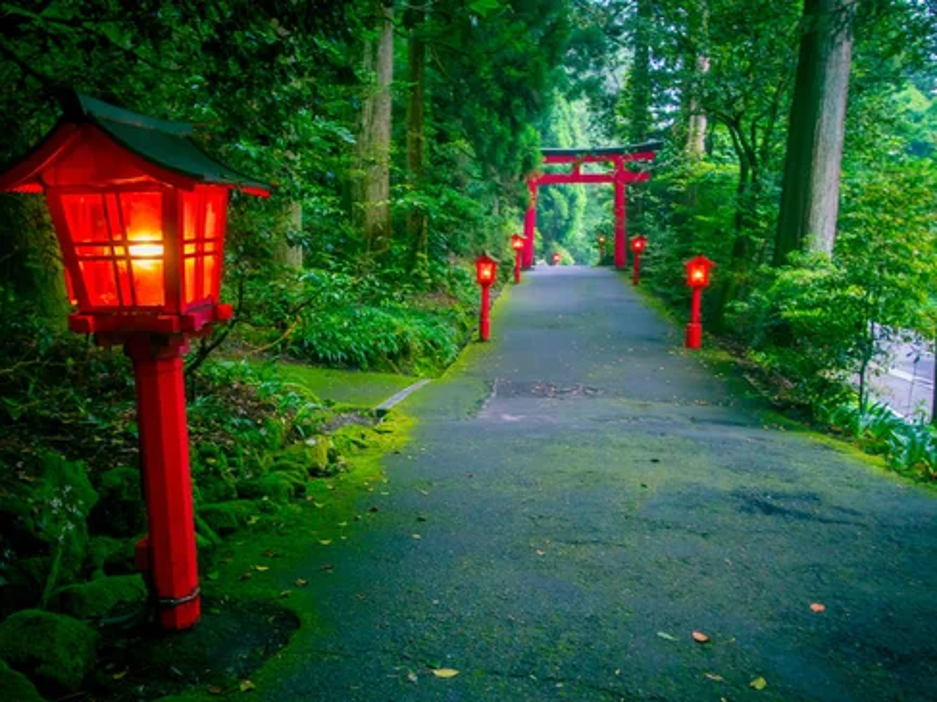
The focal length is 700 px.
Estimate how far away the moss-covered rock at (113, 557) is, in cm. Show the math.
Endpoints: (86, 557), (133, 557)
True span ≈ 25.9 cm
Span in the image = 133 - 86 = 47 px
Distance = focal length * true span / span in the image = 700 * 25.9 / 47 = 385.7 cm
